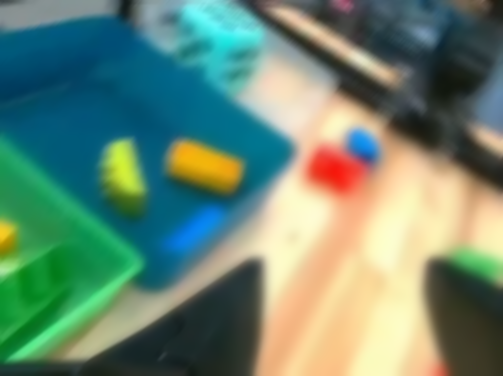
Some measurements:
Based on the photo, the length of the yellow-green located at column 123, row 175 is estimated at 6.7 centimeters.
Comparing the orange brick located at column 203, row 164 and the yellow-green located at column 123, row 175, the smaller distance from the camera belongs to the yellow-green.
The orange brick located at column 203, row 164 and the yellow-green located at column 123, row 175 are 7.8 centimeters apart.
